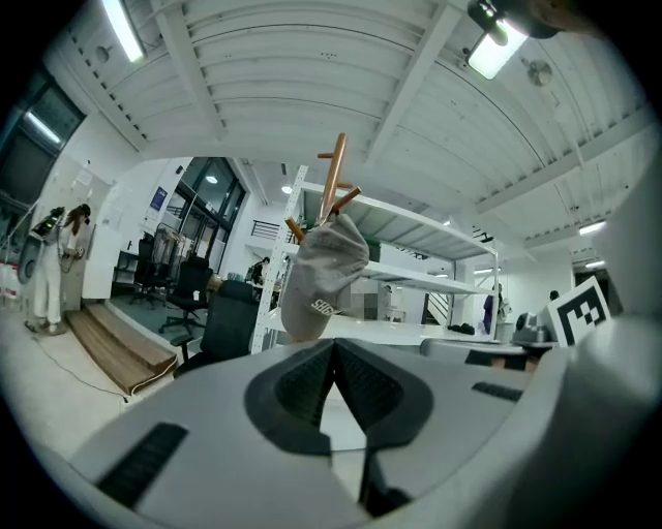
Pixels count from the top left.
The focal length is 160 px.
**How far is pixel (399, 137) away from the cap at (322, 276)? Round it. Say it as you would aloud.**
One hundred eighty-six centimetres

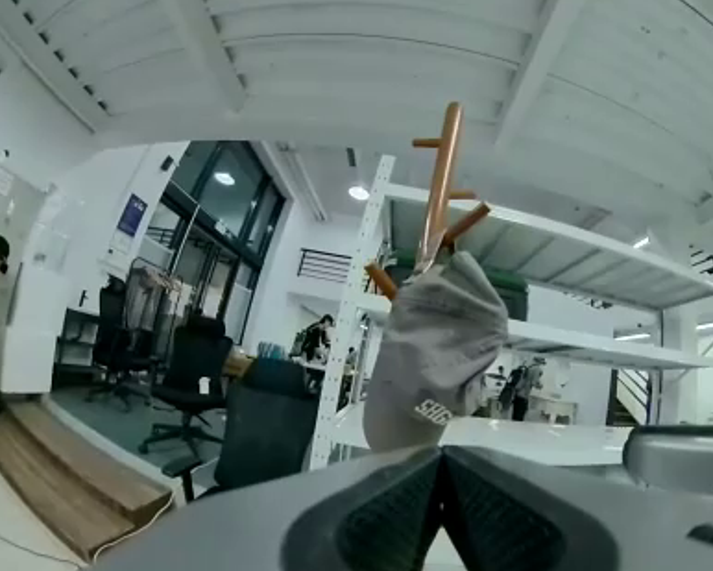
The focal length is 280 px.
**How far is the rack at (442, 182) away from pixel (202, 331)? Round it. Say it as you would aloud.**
Two hundred sixty centimetres

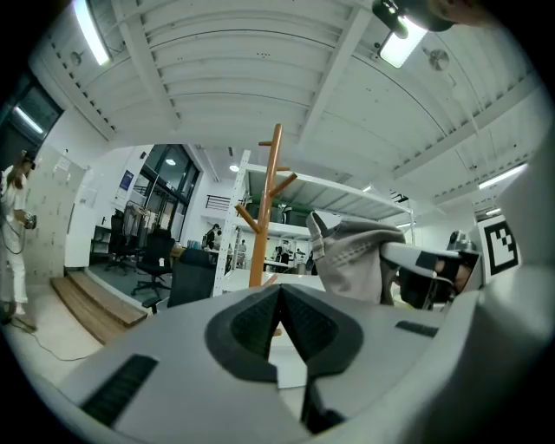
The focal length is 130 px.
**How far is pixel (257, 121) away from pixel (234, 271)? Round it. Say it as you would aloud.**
One hundred eighty-five centimetres

